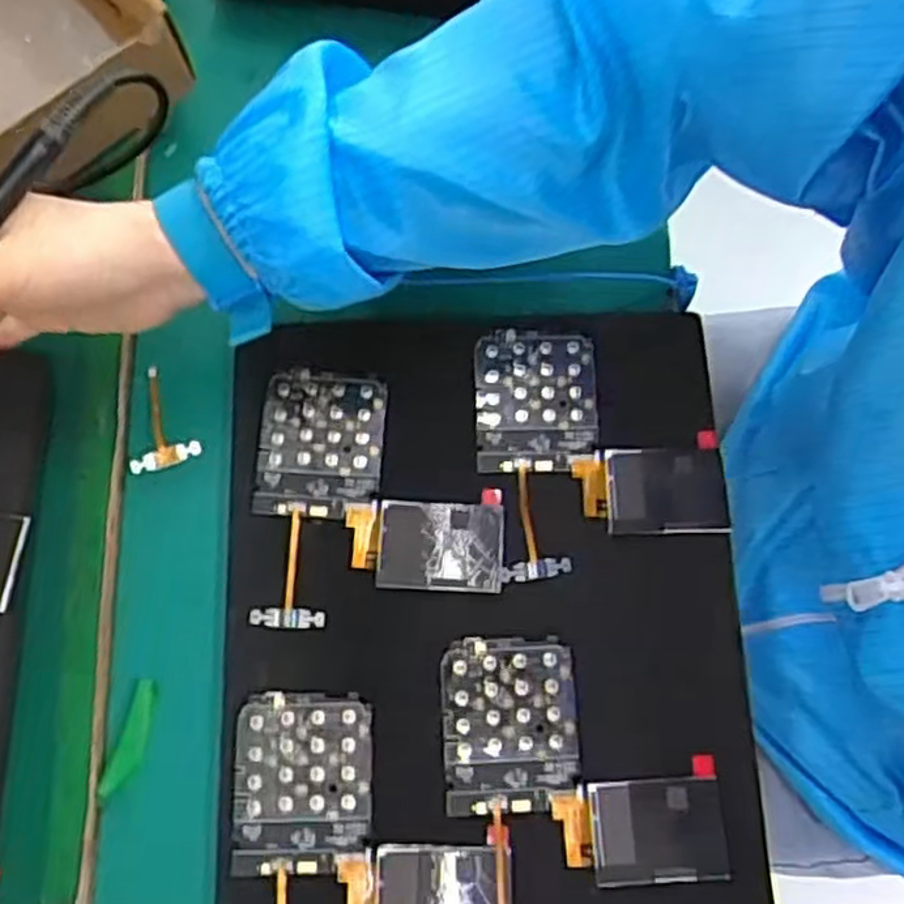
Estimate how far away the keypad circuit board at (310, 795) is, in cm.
40.4
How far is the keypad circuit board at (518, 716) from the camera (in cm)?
41.1
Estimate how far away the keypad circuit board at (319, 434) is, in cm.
45.1
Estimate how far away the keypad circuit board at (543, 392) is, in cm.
45.7
